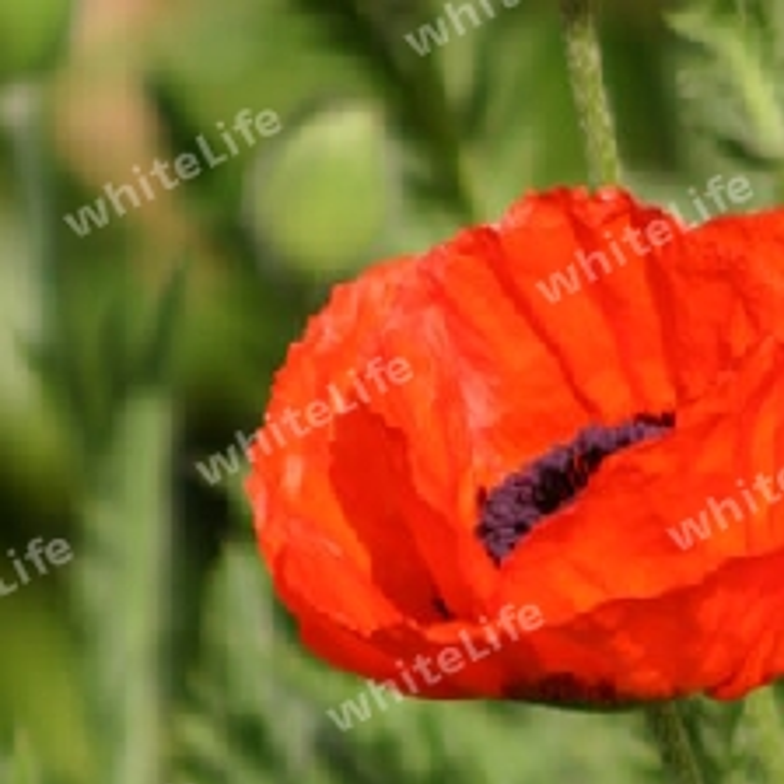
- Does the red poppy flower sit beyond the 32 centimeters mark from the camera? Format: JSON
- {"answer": true}
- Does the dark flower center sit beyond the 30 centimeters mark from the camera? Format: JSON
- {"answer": true}
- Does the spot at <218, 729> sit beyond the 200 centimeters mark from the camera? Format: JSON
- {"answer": false}
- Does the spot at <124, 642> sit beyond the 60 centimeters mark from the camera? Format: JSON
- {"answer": true}
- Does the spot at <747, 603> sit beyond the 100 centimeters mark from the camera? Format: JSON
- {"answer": false}
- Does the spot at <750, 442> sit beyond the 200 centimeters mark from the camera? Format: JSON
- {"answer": false}
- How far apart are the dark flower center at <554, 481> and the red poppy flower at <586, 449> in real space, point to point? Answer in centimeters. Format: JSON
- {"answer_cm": 0.8}
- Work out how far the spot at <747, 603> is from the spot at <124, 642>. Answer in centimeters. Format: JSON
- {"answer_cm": 39.8}
